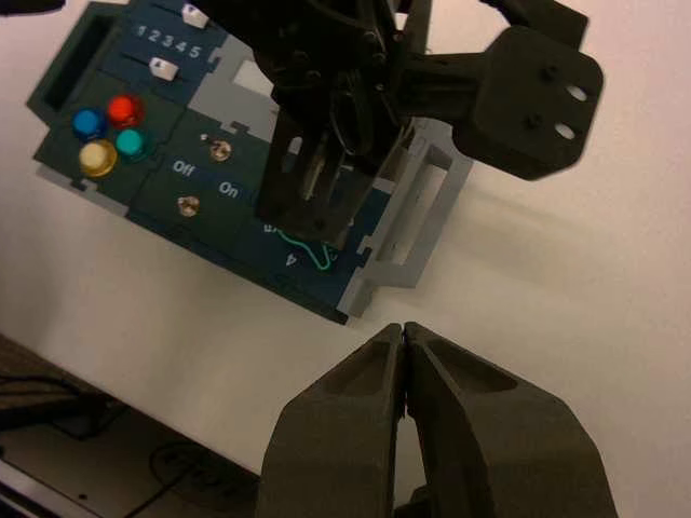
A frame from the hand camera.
[request] Depth reading at the point at (326, 439)? Reply in plain English.
[reply] Seen from the camera, the point at (326, 439) lies at a depth of 7.3 centimeters.
[request] Can you tell how far the point at (528, 24) is from the camera? Reply in plain English.
[reply] The camera is separated from the point at (528, 24) by 16.5 centimeters.
[request] Give the depth of the point at (563, 324) relative to the camera. Reply in plain English.
[reply] The point at (563, 324) sits 40.3 centimeters from the camera.
[request] Can you measure the point at (563, 324) to the point at (528, 24)? Reply in plain English.
[reply] As the crow flies, the point at (563, 324) to the point at (528, 24) is 30.8 centimeters.
[request] Can you tell how far the point at (239, 207) is from the camera? Reply in plain English.
[reply] Along the camera's viewing axis, the point at (239, 207) is 38.2 centimeters out.
